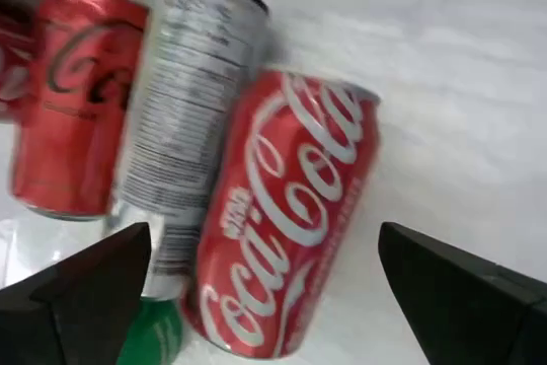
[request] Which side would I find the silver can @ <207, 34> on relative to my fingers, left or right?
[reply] Left
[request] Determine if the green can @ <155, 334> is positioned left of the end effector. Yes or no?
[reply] Yes
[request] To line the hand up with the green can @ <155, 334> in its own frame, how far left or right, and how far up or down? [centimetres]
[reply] 5.8 centimetres to the left, then 9.1 centimetres down
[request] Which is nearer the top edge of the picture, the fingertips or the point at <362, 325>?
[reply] The fingertips
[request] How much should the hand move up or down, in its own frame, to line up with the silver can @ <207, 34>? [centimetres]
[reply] 6.6 centimetres up
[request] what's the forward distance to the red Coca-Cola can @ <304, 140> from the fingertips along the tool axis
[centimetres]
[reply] Around 1.9 centimetres
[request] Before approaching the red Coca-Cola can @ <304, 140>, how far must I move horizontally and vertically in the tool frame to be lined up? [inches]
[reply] 0.5 inches to the right, then 1.1 inches up
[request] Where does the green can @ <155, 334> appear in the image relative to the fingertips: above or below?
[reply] Below
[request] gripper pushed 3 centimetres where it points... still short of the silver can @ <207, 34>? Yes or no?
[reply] Yes
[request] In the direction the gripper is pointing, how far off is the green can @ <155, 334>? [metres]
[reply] Around 0.050 metres
